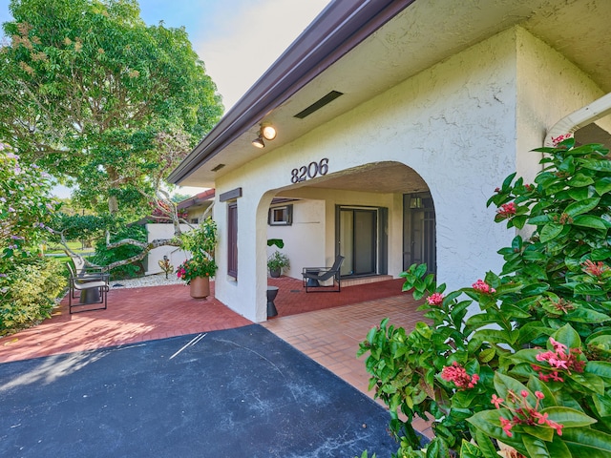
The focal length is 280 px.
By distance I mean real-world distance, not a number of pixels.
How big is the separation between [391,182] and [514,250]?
6.19 metres

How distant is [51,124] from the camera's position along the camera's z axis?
11.4 m

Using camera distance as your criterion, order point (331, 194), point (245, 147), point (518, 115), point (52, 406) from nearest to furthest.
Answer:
point (518, 115) → point (52, 406) → point (245, 147) → point (331, 194)

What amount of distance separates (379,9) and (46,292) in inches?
292

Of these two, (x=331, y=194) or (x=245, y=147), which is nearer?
(x=245, y=147)

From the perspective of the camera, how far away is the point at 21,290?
5.09 meters

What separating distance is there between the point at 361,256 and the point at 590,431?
9119 mm

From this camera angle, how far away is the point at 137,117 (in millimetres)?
12883

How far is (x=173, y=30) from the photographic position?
43.0ft

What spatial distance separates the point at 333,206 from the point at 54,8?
1201cm

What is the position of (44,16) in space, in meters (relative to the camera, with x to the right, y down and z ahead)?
(-9.13, -7.43, 9.95)

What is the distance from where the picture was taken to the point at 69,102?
37.3 ft

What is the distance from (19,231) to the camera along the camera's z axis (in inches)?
193

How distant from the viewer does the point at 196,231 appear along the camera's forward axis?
24.4ft

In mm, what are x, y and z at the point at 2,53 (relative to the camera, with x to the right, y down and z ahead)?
(-10531, -6086, 9891)

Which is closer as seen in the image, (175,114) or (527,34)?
(527,34)

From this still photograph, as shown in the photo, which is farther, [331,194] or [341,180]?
[331,194]

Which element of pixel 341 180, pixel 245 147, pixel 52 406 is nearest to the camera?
pixel 52 406

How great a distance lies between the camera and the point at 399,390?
139cm

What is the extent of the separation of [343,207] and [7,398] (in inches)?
318

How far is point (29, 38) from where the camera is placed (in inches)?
388

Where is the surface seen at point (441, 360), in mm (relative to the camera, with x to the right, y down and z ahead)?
(572, 552, 1196)

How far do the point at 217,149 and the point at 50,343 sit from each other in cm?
412
